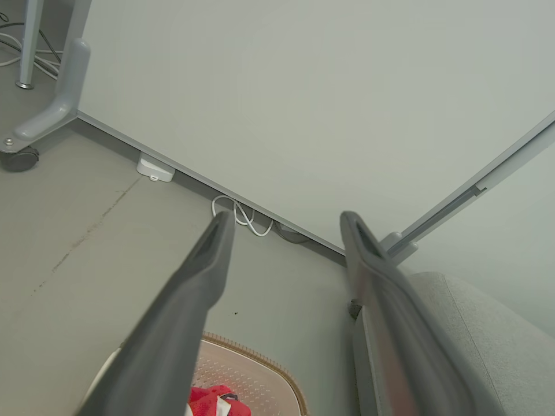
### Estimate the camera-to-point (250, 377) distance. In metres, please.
Roughly 0.469 metres

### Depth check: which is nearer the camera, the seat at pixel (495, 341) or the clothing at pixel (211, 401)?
The clothing

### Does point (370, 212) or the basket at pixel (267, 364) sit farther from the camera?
Point (370, 212)

